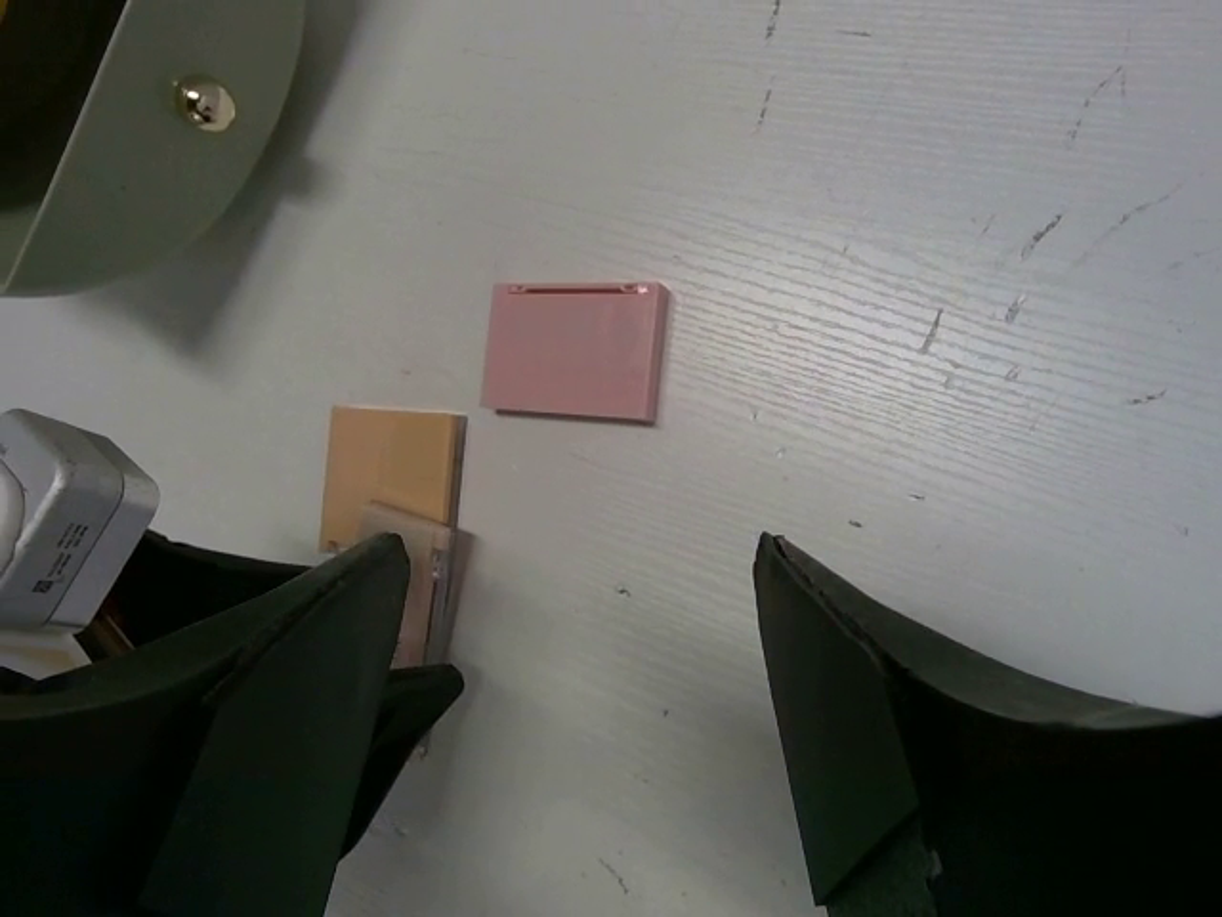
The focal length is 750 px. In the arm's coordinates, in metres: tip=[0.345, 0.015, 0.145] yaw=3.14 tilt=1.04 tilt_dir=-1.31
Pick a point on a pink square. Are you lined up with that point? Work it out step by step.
Pink square: at (579, 350)
Where the gripper would land if it went straight down: (742, 547)
Offset right in the picture ~ -0.061 m
Offset up in the picture ~ 0.076 m
Picture right, in the arm's axes = (cos(yaw), sin(yaw)) = (cos(3.14), sin(3.14)) = (-1.000, 0.002)
Picture up, in the arm's axes = (-sin(yaw), cos(yaw)) = (-0.002, -1.000)
Move = offset right * picture right + offset up * picture up = -0.061 * (-1.000, 0.002) + 0.076 * (-0.002, -1.000) = (0.061, -0.076) m
New position = tip + move = (0.345, 0.015) + (0.061, -0.076) = (0.406, -0.061) m
Distance to move = sqrt(0.061**2 + (-0.076)**2) = 0.097 m
Lined up (within 0.02 m)? 0.097 >= 0.02, so no
